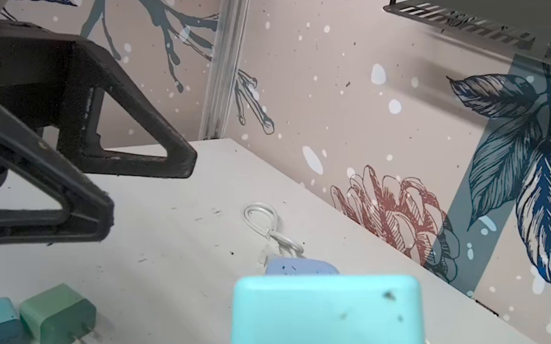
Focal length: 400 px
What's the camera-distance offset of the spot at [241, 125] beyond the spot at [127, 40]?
around 0.158 metres
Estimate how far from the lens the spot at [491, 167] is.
around 0.564 metres
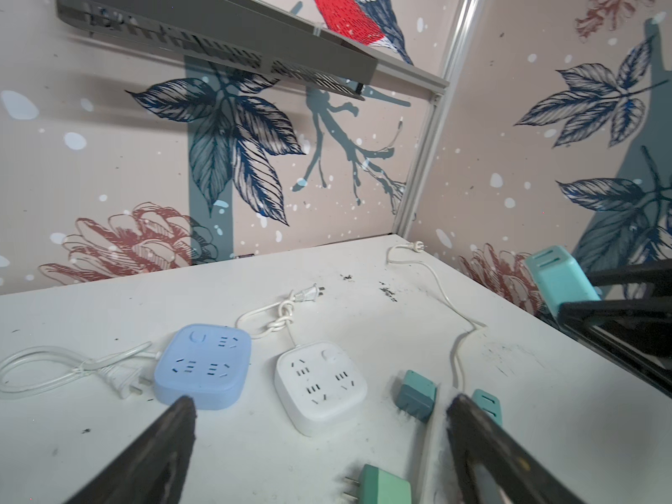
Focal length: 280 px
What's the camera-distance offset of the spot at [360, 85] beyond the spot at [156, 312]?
around 0.067 metres
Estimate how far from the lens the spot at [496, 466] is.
around 0.073 metres
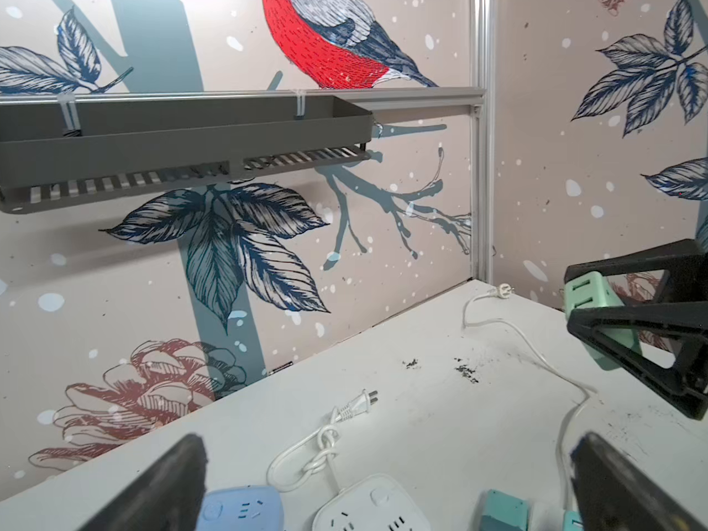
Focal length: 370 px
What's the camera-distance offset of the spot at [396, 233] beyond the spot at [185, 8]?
around 0.288 metres
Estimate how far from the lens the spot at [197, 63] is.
around 0.530 metres
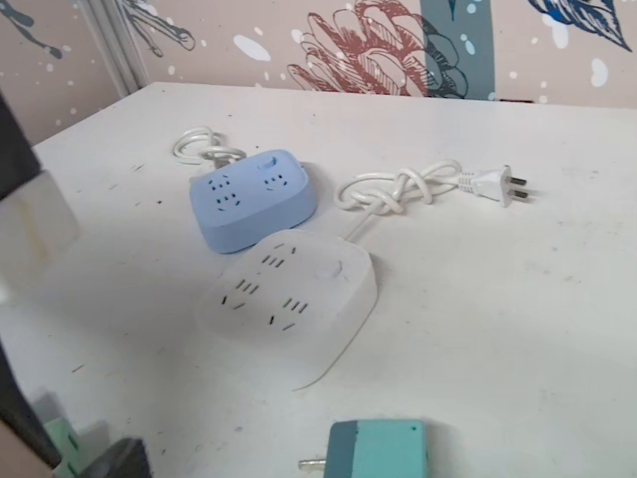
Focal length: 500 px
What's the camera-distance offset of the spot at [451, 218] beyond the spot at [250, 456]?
around 0.103 metres
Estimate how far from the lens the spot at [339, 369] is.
around 0.308 metres
